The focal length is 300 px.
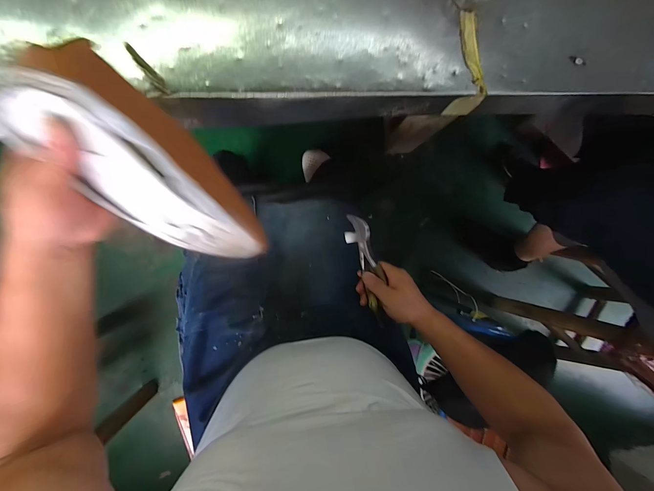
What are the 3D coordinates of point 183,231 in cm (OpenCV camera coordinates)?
(-15.3, -1.5, 31.4)

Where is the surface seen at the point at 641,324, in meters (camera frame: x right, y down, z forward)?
(0.799, 0.202, 0.750)

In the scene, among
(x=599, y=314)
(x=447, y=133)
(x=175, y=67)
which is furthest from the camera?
(x=599, y=314)

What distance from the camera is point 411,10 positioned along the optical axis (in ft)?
1.26

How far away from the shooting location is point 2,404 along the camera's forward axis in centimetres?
25.1

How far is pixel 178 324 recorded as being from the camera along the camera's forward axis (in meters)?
0.53

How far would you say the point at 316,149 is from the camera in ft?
3.30

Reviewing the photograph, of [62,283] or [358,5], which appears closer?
[62,283]

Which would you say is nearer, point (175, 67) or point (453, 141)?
point (175, 67)

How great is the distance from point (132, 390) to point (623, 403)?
2.31m

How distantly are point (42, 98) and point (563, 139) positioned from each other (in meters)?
1.30

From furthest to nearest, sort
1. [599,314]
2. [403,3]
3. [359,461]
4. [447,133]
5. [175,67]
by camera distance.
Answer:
[599,314] → [447,133] → [403,3] → [175,67] → [359,461]

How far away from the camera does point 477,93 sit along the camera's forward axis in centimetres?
39.1

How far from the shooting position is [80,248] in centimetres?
27.7

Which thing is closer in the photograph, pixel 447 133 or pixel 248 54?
pixel 248 54

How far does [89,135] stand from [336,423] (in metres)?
0.33

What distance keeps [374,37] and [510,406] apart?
50.2cm

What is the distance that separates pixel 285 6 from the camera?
36.3cm

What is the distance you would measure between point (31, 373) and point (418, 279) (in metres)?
1.00

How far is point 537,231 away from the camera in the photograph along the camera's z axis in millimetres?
897

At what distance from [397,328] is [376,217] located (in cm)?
59.4

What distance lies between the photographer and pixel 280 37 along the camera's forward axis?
1.197 ft

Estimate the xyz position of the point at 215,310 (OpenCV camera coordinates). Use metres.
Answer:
(-0.184, 0.106, 0.485)
